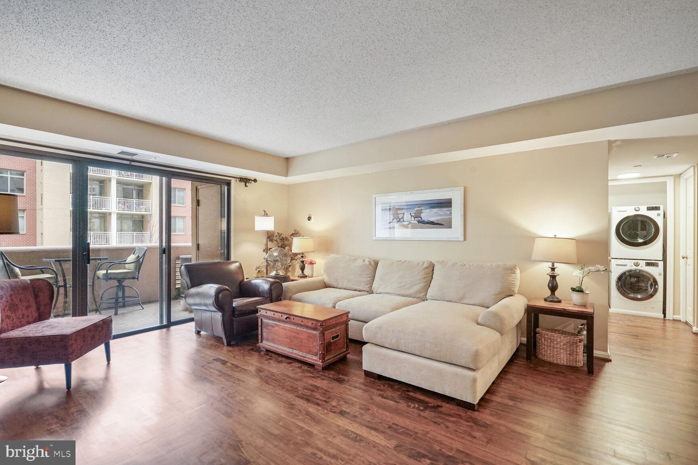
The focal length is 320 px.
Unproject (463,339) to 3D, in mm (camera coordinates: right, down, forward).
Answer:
(820, 765, 2307)

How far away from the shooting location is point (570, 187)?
3285 mm

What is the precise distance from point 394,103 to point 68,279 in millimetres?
3906

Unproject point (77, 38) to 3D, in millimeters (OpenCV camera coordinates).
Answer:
(-1647, -1181, 1956)

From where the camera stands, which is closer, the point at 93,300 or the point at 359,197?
the point at 93,300

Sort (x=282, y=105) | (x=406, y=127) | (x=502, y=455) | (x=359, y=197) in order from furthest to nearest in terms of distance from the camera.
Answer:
(x=359, y=197), (x=406, y=127), (x=282, y=105), (x=502, y=455)

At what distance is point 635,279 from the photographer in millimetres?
4898

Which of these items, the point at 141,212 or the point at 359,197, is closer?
the point at 141,212

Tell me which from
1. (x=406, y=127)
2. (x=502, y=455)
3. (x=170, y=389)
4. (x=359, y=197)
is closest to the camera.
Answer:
(x=502, y=455)

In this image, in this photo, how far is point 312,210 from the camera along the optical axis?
548 cm

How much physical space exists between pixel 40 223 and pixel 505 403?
462 centimetres

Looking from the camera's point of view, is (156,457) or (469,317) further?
(469,317)

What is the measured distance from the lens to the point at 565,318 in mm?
3311

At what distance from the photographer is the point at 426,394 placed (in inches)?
96.7

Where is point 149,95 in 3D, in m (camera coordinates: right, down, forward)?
(-1.75, -1.20, 2.82)

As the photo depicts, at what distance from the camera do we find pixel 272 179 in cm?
537

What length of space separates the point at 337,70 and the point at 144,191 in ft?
10.2

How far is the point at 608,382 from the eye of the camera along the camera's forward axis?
2637 millimetres

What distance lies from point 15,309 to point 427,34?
12.5 ft

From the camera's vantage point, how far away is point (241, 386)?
101 inches

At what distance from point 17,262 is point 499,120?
5085 mm

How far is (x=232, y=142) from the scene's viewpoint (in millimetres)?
4344

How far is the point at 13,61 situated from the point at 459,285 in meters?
4.15
